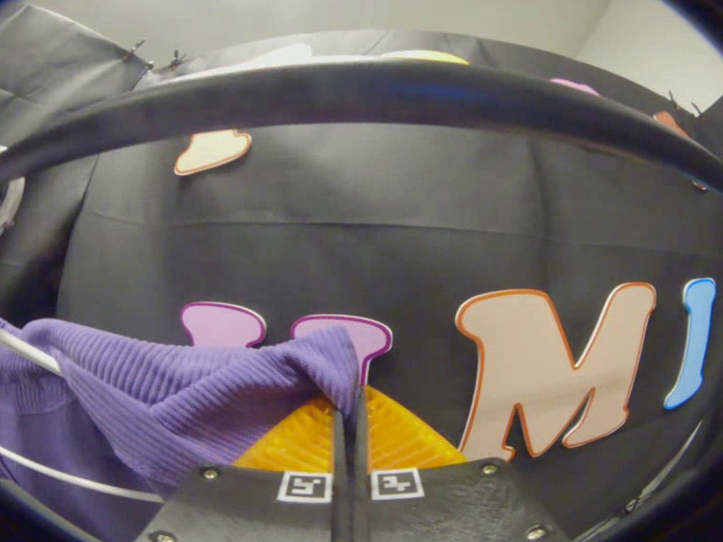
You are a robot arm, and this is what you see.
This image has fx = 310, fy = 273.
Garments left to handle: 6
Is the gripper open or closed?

Closed, or nearly so.

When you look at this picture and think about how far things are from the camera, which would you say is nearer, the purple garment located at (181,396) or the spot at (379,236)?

the purple garment located at (181,396)

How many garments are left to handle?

There are 6 garments left to handle.

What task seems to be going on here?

Handling a purple garment, perhaps hanging it.

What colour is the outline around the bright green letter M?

The M is peach, not green; its outline is orange.

